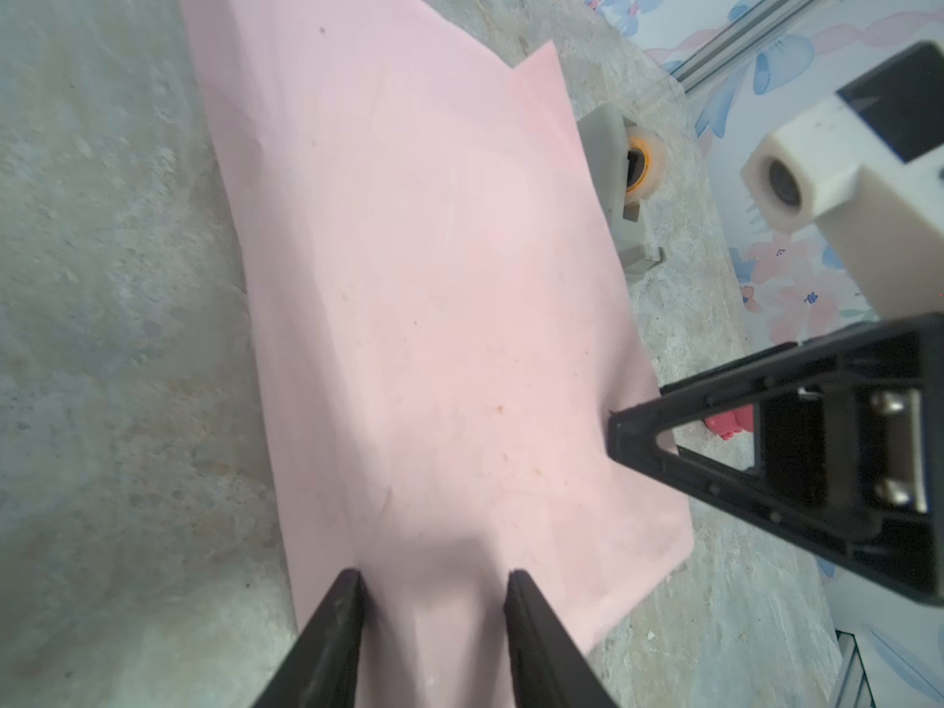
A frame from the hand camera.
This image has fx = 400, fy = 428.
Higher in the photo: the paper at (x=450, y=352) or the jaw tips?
The paper at (x=450, y=352).
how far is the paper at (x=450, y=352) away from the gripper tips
55 mm.
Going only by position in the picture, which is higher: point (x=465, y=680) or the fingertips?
The fingertips.
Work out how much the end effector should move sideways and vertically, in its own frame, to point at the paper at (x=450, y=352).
Right 3 mm, then up 40 mm.
